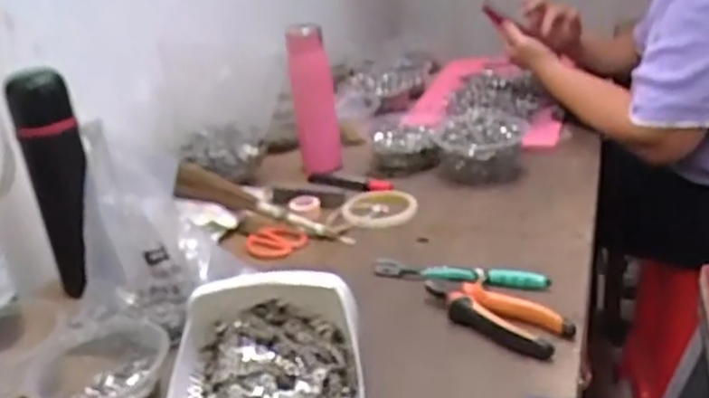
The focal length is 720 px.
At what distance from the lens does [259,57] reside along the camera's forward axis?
1223 mm

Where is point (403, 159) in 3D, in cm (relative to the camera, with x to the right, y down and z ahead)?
(7.3, -5.8, 106.0)

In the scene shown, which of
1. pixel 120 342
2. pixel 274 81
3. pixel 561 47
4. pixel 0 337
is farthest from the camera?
pixel 561 47

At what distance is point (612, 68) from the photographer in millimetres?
1500

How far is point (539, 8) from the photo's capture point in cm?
147.4

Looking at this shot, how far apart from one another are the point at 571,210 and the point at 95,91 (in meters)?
0.667

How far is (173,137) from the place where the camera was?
3.497 feet

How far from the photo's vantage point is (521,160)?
1042 millimetres

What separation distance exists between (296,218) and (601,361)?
1049mm

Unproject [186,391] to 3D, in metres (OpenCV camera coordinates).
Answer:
(-0.137, 0.157, 0.586)

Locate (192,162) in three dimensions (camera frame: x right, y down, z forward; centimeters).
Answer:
(-23.0, -5.2, 101.7)

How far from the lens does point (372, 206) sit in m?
0.945

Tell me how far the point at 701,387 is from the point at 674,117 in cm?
44.1

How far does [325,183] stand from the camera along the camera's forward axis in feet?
3.344

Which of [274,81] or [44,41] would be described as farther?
[274,81]

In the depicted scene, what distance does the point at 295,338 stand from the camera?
1.961ft

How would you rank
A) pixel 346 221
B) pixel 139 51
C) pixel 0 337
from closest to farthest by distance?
1. pixel 0 337
2. pixel 346 221
3. pixel 139 51

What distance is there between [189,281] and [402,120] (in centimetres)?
48.2

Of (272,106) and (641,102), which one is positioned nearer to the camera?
(641,102)

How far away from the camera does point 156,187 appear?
728 mm

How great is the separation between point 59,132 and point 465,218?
47.3 cm

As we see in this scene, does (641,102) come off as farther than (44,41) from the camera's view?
Yes

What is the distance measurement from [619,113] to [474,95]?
0.895ft
